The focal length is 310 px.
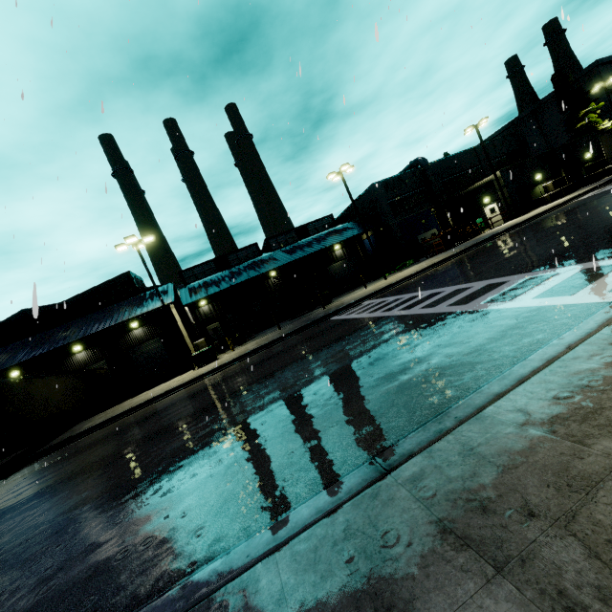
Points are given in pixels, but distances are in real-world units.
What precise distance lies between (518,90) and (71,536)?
88.0 meters

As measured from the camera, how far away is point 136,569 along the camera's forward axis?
3721 millimetres

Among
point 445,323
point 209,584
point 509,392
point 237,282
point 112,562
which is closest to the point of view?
point 209,584

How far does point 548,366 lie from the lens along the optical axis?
143 inches

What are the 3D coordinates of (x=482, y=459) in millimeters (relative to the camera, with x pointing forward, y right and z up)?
(2711, 1563, -1360)

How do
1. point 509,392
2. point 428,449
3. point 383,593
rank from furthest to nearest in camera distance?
point 509,392 > point 428,449 > point 383,593

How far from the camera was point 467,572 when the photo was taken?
1.90 meters

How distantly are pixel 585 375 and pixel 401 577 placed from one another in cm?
279

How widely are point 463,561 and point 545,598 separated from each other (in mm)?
441

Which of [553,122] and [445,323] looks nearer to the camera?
[445,323]

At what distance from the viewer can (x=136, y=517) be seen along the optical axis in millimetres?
4973

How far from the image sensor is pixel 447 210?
119 ft

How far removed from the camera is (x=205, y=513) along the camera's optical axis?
13.9ft

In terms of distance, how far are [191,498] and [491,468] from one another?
436 cm

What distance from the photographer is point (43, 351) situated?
22.3 metres

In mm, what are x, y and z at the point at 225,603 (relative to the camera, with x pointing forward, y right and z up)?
(2414, -637, -2350)

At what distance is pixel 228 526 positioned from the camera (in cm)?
376

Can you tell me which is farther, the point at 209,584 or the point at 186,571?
the point at 186,571

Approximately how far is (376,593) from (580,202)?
2943 cm

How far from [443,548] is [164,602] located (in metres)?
2.41

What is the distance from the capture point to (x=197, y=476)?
18.0 feet

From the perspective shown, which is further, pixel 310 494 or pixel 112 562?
pixel 112 562

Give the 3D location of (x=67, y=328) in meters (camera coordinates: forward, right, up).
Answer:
(25.91, -20.20, -1.90)
